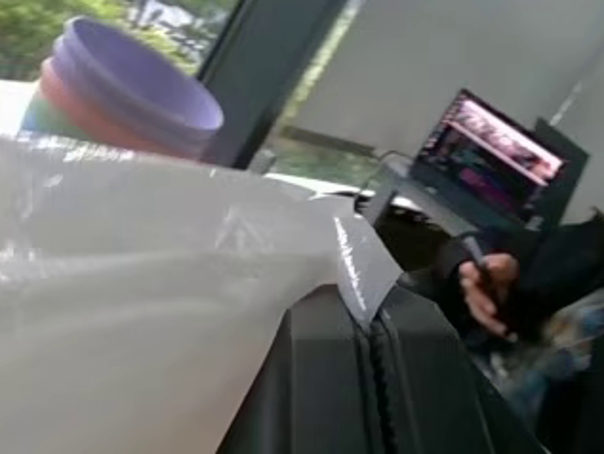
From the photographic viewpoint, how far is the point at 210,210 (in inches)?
4.30

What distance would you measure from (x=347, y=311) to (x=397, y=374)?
17mm

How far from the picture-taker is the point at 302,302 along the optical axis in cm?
9.1

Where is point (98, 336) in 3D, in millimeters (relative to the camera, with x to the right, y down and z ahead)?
(-28, 15, 103)

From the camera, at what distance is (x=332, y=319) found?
86 mm

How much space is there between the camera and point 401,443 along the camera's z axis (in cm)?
6.5

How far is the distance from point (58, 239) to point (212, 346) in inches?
1.20

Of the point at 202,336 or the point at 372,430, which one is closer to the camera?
the point at 372,430

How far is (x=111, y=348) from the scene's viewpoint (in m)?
0.103

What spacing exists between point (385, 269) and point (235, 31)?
1389 millimetres

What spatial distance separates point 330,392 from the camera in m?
0.072

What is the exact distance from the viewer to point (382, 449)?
0.214 ft

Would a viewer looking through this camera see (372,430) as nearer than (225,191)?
Yes

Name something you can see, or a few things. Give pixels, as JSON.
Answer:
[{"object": "laptop", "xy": [496, 151]}]

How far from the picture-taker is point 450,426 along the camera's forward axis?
2.62 inches

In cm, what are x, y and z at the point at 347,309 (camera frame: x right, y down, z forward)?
(0.5, 1.0, 8.7)

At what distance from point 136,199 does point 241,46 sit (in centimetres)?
134.3
